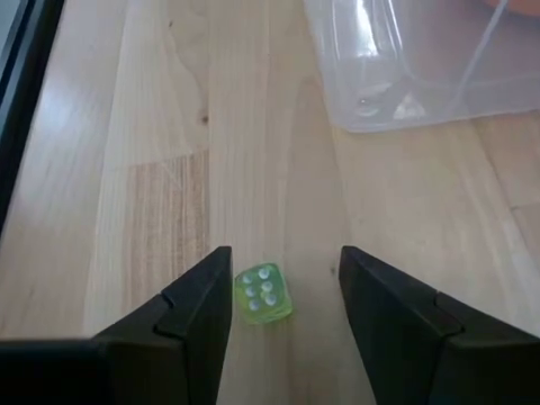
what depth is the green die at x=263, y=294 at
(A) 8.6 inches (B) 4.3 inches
(B)
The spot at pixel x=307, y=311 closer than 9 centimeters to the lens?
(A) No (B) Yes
(A)
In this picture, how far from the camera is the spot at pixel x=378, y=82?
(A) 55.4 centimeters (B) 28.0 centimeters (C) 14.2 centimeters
(C)
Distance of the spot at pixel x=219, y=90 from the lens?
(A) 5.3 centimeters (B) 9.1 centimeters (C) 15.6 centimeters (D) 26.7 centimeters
(C)
